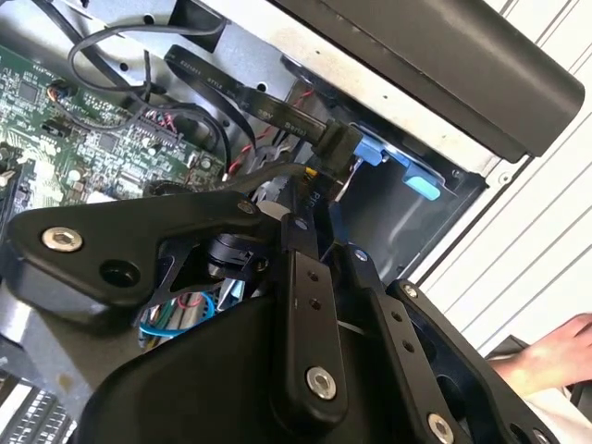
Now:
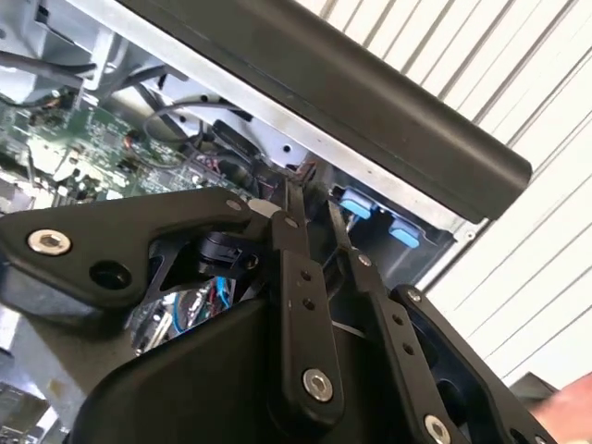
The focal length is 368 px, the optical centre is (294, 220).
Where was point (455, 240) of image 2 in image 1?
[486, 186]
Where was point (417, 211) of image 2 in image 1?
[443, 149]
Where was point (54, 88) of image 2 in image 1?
out of view
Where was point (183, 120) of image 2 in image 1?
[125, 68]
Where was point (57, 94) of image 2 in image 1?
out of view
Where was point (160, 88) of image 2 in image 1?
[84, 5]
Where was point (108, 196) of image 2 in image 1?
[36, 168]
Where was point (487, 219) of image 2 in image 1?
[528, 157]
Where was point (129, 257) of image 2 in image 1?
on the gripper
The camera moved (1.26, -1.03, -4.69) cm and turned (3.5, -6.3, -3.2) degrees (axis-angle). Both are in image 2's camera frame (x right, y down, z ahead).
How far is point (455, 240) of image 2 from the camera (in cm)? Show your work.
Same point in image 1: (486, 186)
Lens distortion: small
Corrected for the turn = (486, 186) rotated by (-3.5, 6.3, 3.2) degrees = (541, 220)
Disparity in x = 541 - 455 = 86 px
Pixels from centre = 541 - 294 = 247 px
Depth = (focal length × move right - pixels from centre × move ahead) / disparity = (368 × 1.26 - 247 × (-4.69)) / 86 = (463.68 - (-1158.43)) / 86 = 1622.11 / 86 = 18.9 cm
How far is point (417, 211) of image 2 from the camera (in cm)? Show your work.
Same point in image 1: (443, 149)
Lens distortion: small
Corrected for the turn = (443, 149) rotated by (-3.5, 6.3, 3.2) degrees = (494, 179)
Disparity in x = 494 - 417 = 77 px
Pixels from centre = 494 - 294 = 200 px
Depth = (focal length × move right - pixels from centre × move ahead) / disparity = (368 × 1.26 - 200 × (-4.69)) / 77 = (463.68 - (-938)) / 77 = 1401.68 / 77 = 18.2 cm
